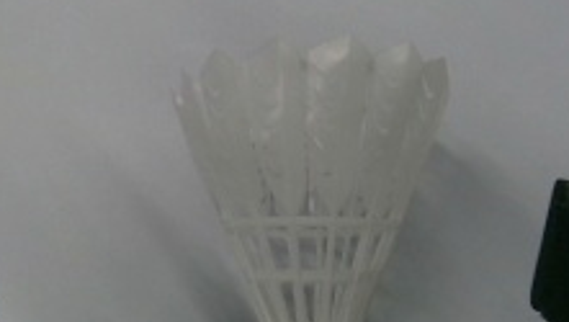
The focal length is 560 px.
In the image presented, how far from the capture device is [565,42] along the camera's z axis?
0.169 meters

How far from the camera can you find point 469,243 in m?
0.144

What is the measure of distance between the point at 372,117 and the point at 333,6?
7.9 cm

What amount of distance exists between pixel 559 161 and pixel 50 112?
0.456ft

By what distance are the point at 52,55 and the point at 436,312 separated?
13.0 centimetres

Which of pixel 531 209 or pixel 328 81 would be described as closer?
pixel 328 81

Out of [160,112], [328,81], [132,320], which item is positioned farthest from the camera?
[160,112]

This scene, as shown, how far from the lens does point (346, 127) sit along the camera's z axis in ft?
0.346

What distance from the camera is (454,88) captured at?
0.533 feet

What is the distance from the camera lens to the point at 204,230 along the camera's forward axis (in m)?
0.143

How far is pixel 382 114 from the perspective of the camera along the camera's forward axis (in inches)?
4.18

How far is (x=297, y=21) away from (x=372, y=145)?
3.01 inches

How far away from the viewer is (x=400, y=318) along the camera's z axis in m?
0.136

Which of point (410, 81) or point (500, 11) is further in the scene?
point (500, 11)

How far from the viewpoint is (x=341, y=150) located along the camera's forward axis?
10.6 cm

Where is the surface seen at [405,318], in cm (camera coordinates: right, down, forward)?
(2.7, 3.6, 13.6)

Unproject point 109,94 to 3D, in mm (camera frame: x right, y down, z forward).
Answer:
(-52, -20, 160)
